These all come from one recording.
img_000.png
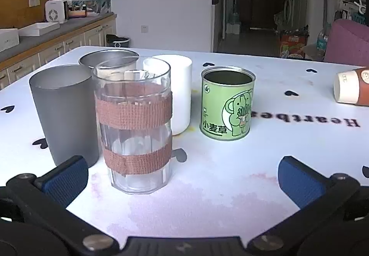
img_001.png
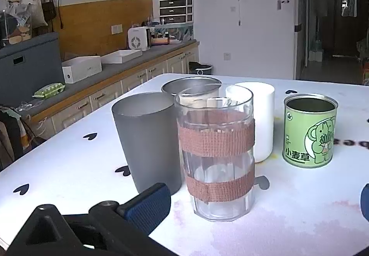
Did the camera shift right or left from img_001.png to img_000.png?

right

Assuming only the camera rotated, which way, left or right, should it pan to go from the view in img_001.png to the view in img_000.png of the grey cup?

right

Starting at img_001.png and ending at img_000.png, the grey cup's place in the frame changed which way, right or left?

left

